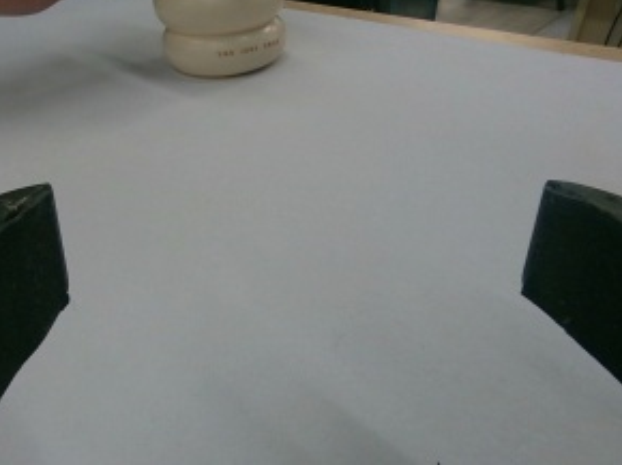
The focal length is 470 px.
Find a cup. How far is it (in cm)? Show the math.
Location: (224, 16)
Endpoints: (157, 13), (279, 13)
Size in the image = 279 - 157 = 122 px
True size ≈ 9.2 cm
Depth = focal length · true size / size in the image = 470 · 9.2 / 122 = 35.4 cm
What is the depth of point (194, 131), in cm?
29.6
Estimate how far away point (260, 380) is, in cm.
15.0
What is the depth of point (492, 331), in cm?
15.9
